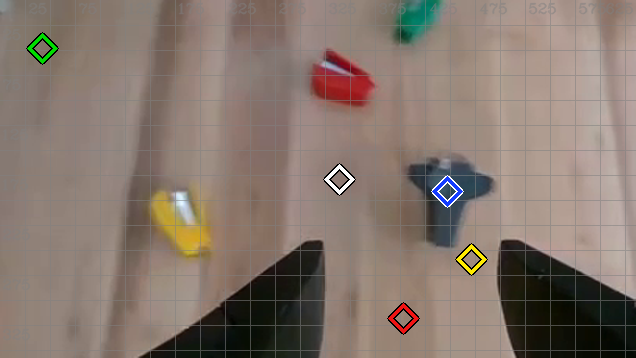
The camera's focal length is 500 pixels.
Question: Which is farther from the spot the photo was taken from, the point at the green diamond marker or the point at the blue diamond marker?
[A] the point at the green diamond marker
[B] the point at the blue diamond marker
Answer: [A]

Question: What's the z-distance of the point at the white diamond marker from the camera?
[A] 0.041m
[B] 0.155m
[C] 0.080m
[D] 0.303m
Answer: [D]

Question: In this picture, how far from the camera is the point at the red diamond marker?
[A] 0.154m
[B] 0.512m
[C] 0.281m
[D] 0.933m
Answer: [C]

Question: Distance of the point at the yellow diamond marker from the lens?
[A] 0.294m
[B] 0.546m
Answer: [A]

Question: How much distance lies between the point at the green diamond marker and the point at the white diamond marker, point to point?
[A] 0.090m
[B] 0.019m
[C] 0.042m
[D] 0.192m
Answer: [D]

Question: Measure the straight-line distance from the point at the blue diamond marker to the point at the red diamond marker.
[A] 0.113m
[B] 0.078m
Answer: [B]

